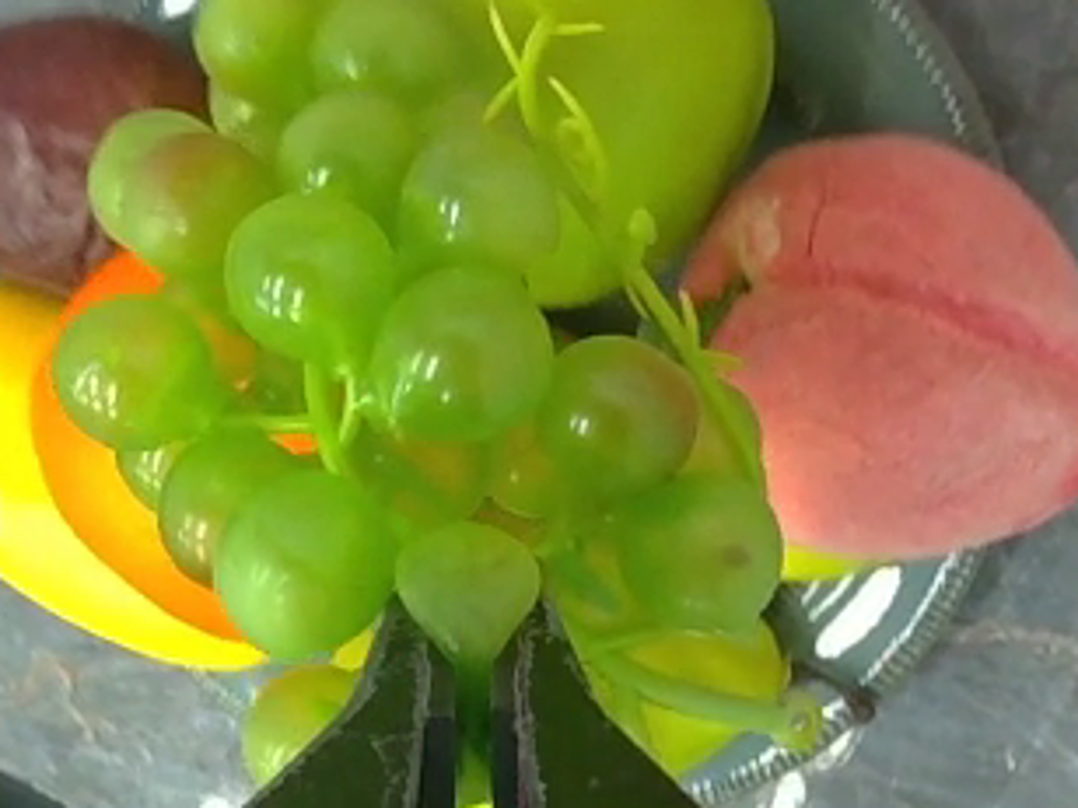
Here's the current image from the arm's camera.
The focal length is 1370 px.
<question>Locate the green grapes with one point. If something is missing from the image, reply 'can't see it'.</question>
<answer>(x=383, y=376)</answer>
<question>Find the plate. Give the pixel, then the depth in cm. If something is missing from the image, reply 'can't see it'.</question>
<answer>(x=918, y=36), 25.6 cm</answer>
